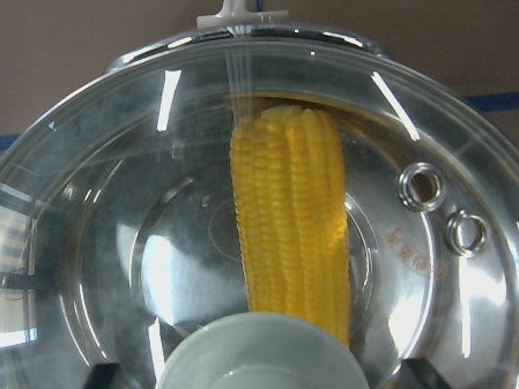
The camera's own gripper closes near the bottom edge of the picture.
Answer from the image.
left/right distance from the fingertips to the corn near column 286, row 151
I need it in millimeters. 16 millimeters right
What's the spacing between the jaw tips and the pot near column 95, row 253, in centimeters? 13.4 centimeters
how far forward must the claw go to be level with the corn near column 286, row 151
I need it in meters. 0.070 meters
